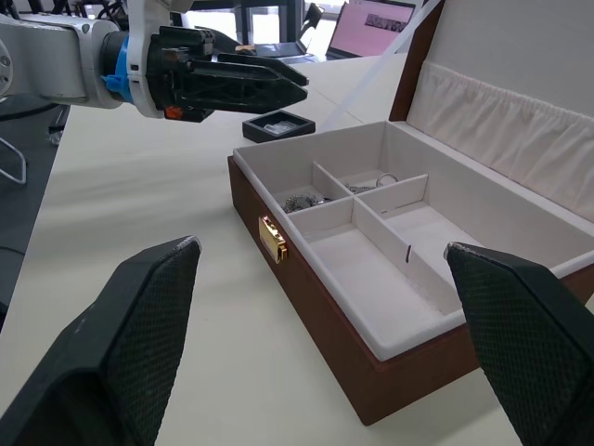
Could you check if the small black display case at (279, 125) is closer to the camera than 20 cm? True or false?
False.
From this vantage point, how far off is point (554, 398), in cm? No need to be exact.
6 cm.
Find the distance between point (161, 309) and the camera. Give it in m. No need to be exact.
0.07 m.
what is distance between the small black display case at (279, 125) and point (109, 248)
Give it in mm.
272 mm.
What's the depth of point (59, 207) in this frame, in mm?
341 mm.
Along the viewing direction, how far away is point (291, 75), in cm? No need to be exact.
26 cm.
